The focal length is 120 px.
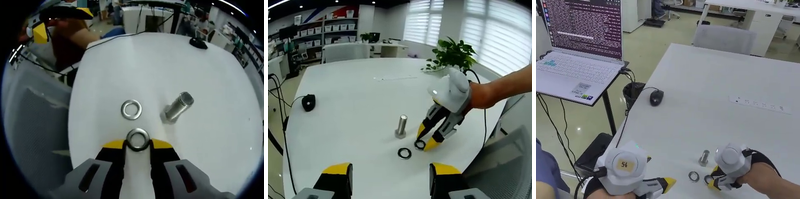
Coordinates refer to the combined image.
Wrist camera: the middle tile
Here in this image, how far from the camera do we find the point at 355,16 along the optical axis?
342.0 cm

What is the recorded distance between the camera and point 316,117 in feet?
1.060

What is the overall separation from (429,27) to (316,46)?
371.5 cm

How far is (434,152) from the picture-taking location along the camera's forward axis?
29.3 cm

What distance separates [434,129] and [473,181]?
21.2 centimetres

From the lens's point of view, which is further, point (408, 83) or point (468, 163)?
point (408, 83)

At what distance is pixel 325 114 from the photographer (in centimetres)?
34.9

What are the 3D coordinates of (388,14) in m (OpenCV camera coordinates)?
(-0.375, -3.826, 4.310)

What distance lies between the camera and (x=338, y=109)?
0.384 metres

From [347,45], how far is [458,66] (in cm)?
104.4

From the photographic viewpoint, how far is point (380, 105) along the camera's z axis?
444mm

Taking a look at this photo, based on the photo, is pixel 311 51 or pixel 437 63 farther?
pixel 311 51

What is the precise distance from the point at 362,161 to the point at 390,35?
5151 millimetres

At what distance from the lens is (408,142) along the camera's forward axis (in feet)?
1.021

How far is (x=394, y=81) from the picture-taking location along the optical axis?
2.189ft

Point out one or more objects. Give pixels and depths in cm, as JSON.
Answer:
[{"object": "bolt", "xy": [401, 126], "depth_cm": 30.5}]

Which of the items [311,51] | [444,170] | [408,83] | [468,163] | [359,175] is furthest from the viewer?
[311,51]

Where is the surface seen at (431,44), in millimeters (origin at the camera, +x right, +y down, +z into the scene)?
(919, -1615, 3122)
